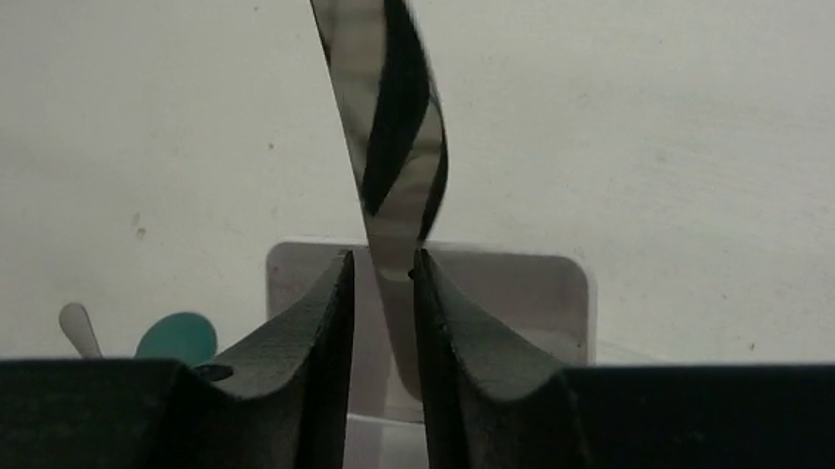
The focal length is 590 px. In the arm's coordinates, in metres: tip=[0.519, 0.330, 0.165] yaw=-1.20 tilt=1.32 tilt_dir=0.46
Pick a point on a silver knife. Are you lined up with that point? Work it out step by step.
Silver knife: pixel (386, 144)
Where the gripper would land if lowered vertically: (384, 253)
Error right in the image ≈ 0.013 m
Error up in the image ≈ 0.010 m
Image right, in the arm's axes = (cos(yaw), sin(yaw)) = (cos(-1.20), sin(-1.20)) = (0.362, -0.932)
Image up, in the arm's axes = (-sin(yaw), cos(yaw)) = (0.932, 0.362)
Move = error right × image right + error up × image up = 0.013 × (0.362, -0.932) + 0.010 × (0.932, 0.362) = (0.014, -0.008) m
Goal = tip + move = (0.519, 0.330) + (0.014, -0.008) = (0.533, 0.322) m
Distance to move = √(0.014² + (-0.008)²) = 0.016 m
Lined up (within 0.02 m)? 0.016 < 0.02, so yes
